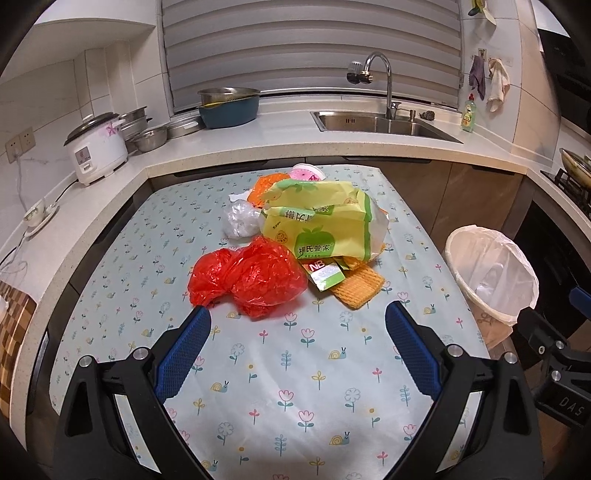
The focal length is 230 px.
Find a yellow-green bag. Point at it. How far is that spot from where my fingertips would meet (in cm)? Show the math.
Where the fingertips would meet: at (295, 299), depth ≈ 13.1 cm
Yellow-green bag: at (318, 219), depth ≈ 26.0 cm
Forward = object depth - fingertip depth = 26.0 - 13.1 = 12.9 cm
Right of the fingertips ≈ 2.6 cm
Down from the fingertips ≈ -5.9 cm
Distance = √(forward² + right² + down²) = √(12.9² + 2.6² + (-5.9)²) = 14.4 cm
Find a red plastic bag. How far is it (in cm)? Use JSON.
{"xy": [263, 276], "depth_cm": 24.3}
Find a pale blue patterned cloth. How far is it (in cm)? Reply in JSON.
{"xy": [308, 390], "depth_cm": 19.6}
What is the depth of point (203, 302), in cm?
26.6
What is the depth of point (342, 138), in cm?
59.7
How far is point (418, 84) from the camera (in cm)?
91.0
